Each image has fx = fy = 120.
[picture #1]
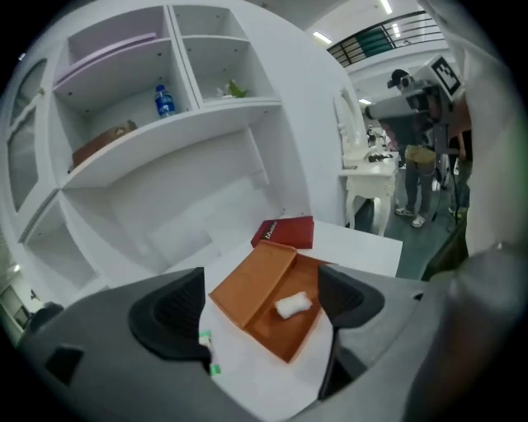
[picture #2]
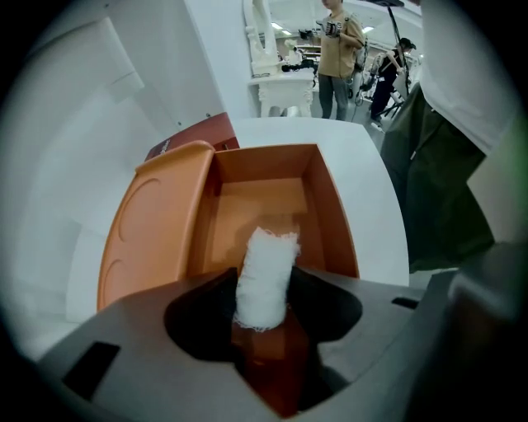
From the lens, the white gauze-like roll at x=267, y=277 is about 0.089 meters away.
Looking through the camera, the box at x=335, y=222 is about 0.096 meters away.
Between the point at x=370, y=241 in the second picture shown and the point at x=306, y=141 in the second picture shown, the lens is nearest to the point at x=370, y=241 in the second picture shown.
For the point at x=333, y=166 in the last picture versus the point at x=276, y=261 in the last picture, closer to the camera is the point at x=276, y=261 in the last picture.
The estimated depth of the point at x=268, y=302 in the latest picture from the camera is 0.080 meters.
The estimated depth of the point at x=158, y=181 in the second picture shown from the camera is 0.115 meters.
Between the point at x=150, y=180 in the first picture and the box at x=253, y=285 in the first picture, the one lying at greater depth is the point at x=150, y=180 in the first picture.
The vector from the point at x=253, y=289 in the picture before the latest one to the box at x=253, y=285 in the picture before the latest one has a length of 0.009 meters.
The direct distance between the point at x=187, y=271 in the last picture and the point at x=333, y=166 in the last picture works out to 0.229 meters.
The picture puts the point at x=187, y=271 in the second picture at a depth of 0.079 meters.
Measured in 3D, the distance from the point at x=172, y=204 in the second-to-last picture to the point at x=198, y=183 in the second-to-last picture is 0.143 meters.
